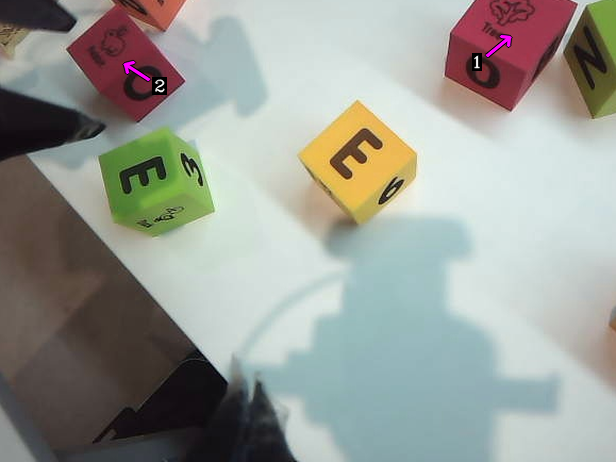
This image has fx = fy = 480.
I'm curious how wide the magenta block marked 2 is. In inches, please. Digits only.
2.0
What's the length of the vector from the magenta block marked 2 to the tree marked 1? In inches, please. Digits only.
9.7
